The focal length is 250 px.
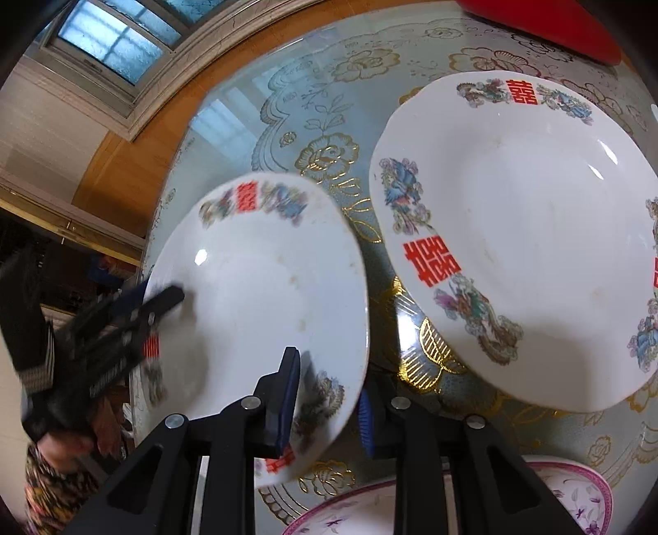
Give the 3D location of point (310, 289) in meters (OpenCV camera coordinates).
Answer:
(-0.007, 0.002, 0.130)

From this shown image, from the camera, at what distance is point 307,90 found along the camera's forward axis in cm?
24.9

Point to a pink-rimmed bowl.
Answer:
(576, 497)

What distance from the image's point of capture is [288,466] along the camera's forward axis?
9.4 cm

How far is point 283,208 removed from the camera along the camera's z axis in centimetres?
14.1

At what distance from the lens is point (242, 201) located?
0.156m

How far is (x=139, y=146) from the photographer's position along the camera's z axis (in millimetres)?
1078

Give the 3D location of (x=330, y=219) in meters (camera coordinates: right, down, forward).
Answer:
(0.003, -0.032, 0.119)

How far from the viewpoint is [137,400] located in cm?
23.1

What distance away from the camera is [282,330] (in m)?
0.141

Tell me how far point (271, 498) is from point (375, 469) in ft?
0.285

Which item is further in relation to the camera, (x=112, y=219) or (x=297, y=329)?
(x=112, y=219)

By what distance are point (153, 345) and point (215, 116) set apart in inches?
16.11

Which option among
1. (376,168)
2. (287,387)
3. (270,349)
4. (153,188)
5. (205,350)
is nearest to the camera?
(287,387)

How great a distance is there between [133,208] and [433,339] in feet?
7.625

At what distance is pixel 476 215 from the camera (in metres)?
0.118

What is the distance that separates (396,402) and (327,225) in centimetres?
8.4

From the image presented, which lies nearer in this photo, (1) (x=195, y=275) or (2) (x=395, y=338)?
(2) (x=395, y=338)
